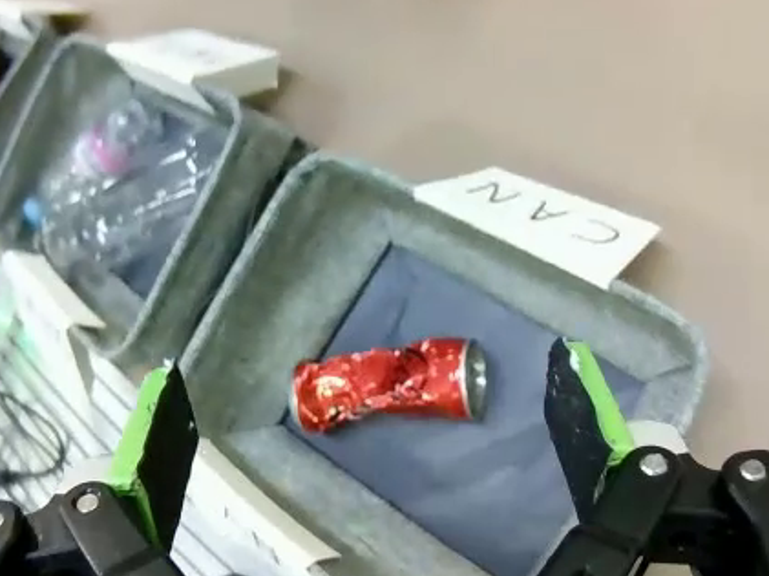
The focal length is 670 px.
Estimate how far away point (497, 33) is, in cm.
51.2
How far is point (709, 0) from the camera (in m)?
0.44
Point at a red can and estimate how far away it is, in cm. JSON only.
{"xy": [388, 386], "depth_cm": 41.9}
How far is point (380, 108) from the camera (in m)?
0.54
